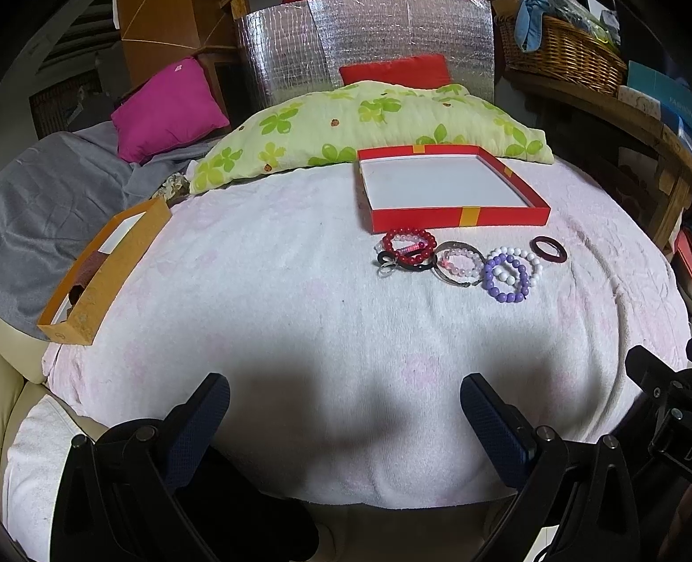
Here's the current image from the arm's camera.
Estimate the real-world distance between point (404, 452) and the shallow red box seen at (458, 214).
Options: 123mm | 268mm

268mm

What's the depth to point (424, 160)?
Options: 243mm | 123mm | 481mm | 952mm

481mm

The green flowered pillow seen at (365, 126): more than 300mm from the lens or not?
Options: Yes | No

Yes

